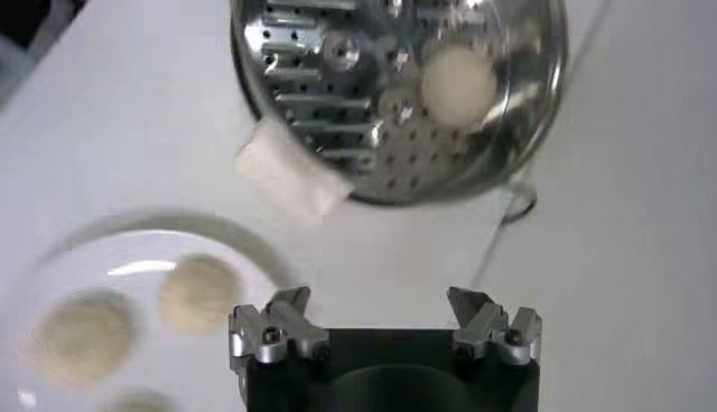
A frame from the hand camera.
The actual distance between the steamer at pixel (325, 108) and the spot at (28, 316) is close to 374 millimetres.
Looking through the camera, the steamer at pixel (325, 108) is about 352 millimetres away.
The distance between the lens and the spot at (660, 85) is 626 millimetres.
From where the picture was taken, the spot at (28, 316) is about 376 millimetres away.
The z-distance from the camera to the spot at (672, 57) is 635 millimetres.
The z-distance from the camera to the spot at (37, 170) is 386 millimetres.
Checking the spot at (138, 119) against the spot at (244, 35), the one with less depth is the spot at (244, 35).
